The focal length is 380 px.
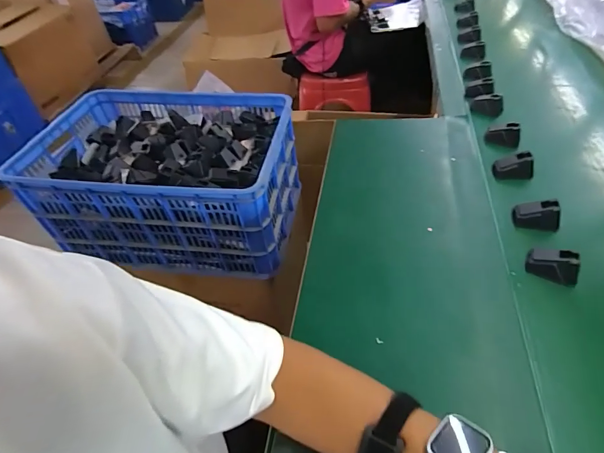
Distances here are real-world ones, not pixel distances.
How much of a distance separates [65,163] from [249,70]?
53.65 inches

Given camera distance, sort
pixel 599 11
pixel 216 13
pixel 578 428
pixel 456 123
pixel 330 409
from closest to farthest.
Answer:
pixel 330 409 → pixel 578 428 → pixel 456 123 → pixel 599 11 → pixel 216 13

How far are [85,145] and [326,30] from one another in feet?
2.98

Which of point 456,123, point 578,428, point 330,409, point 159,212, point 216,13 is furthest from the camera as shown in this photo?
point 216,13

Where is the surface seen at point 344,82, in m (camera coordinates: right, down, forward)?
(0.181, -0.608, 1.583)

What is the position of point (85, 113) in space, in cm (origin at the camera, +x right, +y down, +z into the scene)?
(-61.5, -32.4, 113.6)

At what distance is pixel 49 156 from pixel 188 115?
354 mm

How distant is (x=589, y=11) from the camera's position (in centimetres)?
109.7

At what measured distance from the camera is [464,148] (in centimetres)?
72.2

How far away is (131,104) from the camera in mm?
1152

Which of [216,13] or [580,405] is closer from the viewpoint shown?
[580,405]

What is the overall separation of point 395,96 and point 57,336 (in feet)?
5.64

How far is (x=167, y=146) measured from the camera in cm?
96.1

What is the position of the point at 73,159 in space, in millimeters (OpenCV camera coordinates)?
(-594, -177, 1042)

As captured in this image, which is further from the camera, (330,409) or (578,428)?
(578,428)

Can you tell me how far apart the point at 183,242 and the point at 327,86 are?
1.01 m

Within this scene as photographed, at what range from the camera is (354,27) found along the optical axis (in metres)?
1.46

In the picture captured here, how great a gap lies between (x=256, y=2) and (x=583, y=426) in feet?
8.60

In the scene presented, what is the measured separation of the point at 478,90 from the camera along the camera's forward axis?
86.4cm

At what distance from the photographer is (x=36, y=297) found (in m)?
0.22

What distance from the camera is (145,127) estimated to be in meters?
1.08

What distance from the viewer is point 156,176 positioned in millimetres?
917

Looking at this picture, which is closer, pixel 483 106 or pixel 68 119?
pixel 483 106
